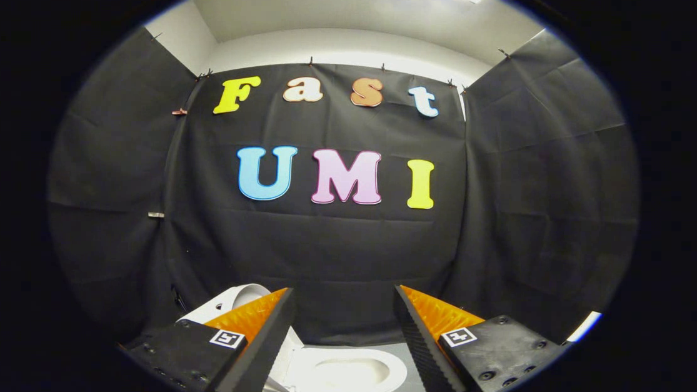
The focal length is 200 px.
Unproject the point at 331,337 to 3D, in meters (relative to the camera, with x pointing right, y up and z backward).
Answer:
(-0.098, -0.952, -0.928)

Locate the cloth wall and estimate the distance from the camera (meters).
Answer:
(329, 246), 0.950 meters

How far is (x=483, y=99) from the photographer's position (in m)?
0.965

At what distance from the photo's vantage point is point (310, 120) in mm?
1046

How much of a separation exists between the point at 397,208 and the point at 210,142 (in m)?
1.140

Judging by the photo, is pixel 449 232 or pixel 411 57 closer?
pixel 449 232

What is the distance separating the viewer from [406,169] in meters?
1.067

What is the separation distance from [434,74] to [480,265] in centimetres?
153.6

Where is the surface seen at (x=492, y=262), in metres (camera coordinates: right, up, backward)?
(0.745, -0.381, -0.812)

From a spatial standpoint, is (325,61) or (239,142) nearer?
(239,142)

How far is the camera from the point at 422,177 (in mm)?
1074

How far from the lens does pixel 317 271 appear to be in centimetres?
93.2

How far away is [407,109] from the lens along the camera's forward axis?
3.697ft

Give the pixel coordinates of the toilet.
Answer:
(341, 374)

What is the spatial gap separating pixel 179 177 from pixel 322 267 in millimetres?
1025

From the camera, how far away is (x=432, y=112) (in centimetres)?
114.1

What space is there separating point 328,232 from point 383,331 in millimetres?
812

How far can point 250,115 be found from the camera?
1013 mm
